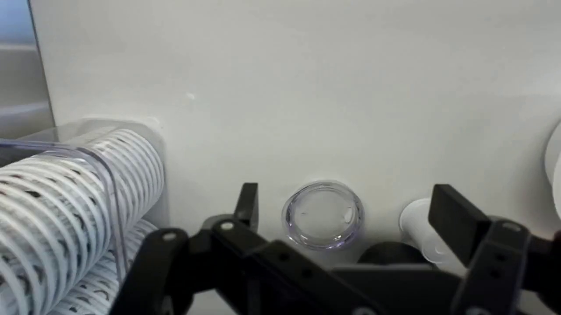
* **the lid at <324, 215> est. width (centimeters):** 8.3
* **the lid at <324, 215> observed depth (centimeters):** 33.1
